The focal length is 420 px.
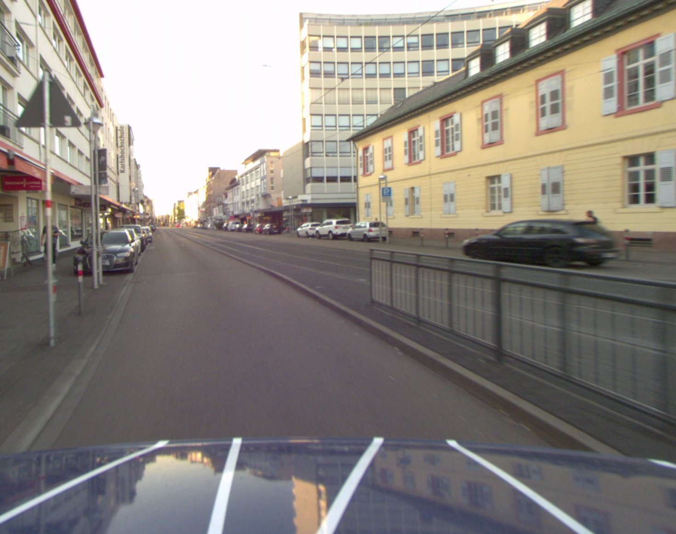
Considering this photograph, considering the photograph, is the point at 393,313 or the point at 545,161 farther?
the point at 545,161

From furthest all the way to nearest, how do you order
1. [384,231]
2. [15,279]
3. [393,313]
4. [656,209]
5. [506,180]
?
[384,231], [506,180], [656,209], [15,279], [393,313]

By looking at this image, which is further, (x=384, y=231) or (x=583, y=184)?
(x=384, y=231)

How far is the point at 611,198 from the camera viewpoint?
1971cm

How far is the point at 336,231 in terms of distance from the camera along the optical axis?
3421cm

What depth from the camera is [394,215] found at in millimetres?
34142

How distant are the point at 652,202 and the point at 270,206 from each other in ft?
190

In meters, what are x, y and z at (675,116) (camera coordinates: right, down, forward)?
(11.29, -5.37, 17.42)

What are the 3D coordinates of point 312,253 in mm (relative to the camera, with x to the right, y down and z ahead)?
(-1434, -694, 20570)

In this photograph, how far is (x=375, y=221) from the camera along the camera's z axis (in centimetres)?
3069

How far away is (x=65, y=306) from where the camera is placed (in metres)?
7.72

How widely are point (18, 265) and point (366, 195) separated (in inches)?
1139

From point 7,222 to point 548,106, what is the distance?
23761 mm

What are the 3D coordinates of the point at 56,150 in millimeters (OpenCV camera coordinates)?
(-14354, -5865, 18206)

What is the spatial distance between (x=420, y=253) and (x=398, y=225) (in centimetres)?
1303

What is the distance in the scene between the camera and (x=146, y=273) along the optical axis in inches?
533

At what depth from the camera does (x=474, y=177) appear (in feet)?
86.1

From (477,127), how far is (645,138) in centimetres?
870

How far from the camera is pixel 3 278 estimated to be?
36.9ft

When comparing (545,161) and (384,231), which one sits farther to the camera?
(384,231)

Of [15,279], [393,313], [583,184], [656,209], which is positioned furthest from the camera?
[583,184]

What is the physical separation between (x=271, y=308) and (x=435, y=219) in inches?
916

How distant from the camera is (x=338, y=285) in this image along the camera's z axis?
33.8 ft
